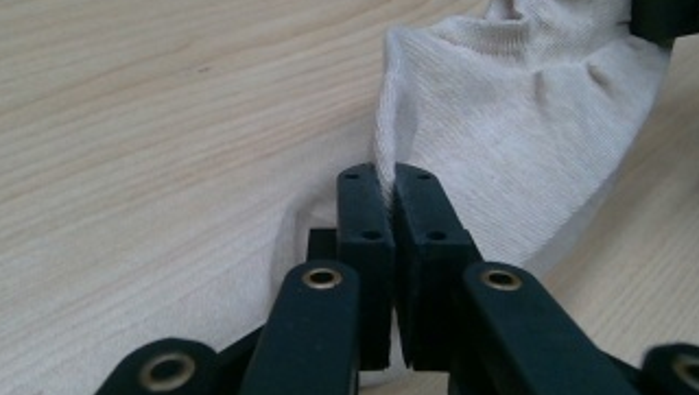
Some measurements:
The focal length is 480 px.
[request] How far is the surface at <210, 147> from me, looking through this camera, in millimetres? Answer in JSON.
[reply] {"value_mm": 190}
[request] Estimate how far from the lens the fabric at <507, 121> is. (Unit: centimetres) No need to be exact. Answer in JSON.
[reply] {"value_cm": 15}
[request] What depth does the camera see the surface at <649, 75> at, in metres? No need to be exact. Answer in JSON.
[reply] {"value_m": 0.17}
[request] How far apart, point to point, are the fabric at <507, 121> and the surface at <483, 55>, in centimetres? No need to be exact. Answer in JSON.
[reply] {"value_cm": 3}
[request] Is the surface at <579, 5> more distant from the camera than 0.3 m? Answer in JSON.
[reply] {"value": false}
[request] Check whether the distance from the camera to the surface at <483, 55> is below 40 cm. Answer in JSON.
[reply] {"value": true}
